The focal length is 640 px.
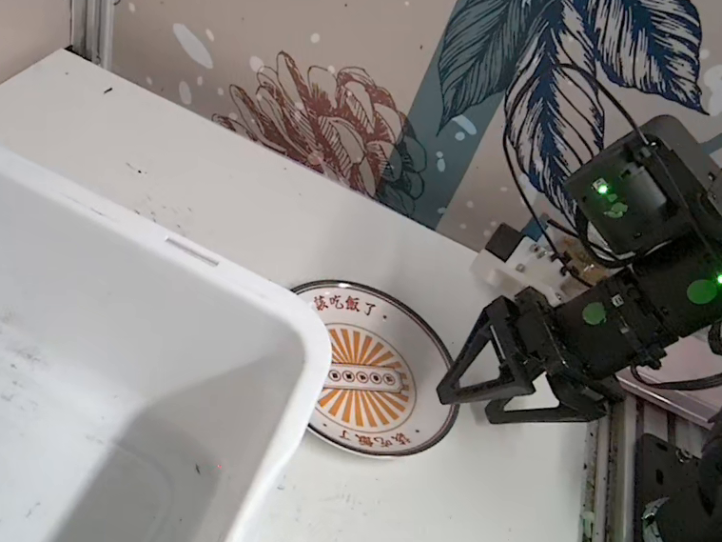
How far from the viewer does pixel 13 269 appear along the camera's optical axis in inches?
17.00

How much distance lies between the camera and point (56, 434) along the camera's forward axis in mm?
430

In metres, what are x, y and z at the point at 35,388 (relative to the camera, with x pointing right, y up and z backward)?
(-0.248, -0.083, -0.447)

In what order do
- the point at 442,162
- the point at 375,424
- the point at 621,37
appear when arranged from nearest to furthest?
the point at 375,424, the point at 621,37, the point at 442,162

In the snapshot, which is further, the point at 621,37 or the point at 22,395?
the point at 621,37

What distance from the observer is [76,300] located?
1.422 ft

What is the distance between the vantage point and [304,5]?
28.81 inches

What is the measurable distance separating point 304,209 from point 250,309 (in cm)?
33.5

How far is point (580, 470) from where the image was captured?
59.7 cm

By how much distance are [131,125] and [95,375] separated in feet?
1.143

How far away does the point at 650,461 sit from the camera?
0.612 m

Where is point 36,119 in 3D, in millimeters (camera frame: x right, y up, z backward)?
(-360, 158, -664)

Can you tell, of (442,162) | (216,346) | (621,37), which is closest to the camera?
(216,346)

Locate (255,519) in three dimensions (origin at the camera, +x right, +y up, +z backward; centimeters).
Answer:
(-5.3, -11.4, -30.4)

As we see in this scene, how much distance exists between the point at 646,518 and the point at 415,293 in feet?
0.872

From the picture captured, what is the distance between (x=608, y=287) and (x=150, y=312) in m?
0.313

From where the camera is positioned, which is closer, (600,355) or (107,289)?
(107,289)

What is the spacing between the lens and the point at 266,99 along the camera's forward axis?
812 millimetres

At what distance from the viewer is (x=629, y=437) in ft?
2.090

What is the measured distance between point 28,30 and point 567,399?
685mm

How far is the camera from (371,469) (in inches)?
20.35

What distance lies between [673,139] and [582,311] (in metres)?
0.116

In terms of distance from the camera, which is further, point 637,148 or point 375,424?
point 375,424
